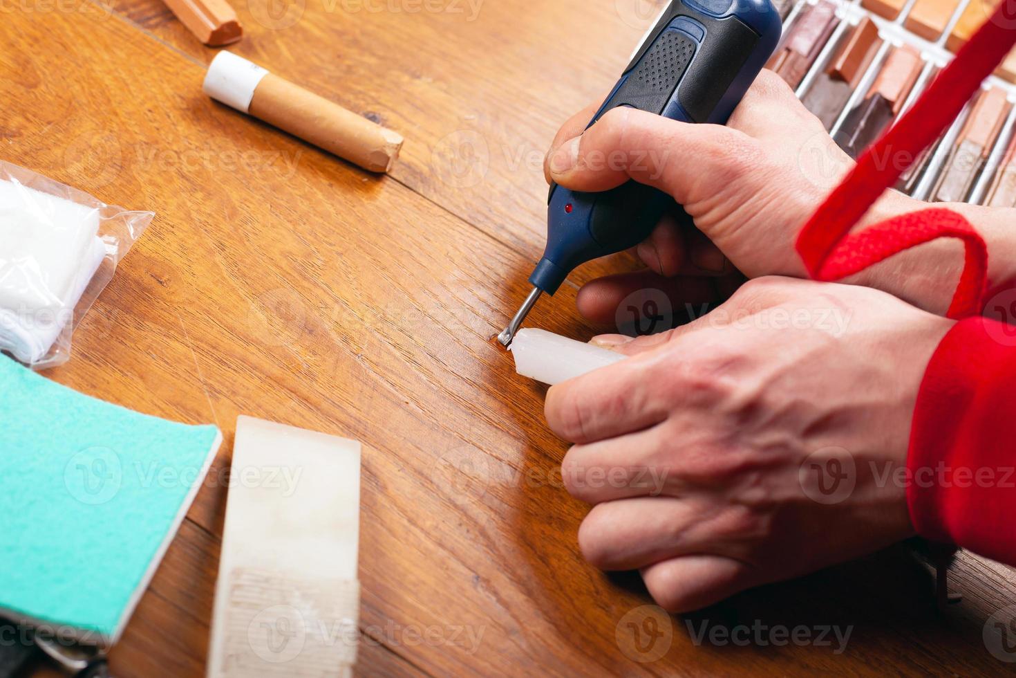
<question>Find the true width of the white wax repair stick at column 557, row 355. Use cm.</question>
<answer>1.8cm.</answer>
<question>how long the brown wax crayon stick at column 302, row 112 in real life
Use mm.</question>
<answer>83mm.</answer>
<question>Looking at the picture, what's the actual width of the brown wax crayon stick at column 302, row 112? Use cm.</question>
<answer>1.8cm.</answer>
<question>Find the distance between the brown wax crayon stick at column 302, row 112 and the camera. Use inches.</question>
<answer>17.0in.</answer>
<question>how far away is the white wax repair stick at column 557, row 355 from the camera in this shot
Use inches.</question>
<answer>15.2in.</answer>
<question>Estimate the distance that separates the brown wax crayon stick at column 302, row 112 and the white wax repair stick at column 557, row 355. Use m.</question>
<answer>0.146m.</answer>
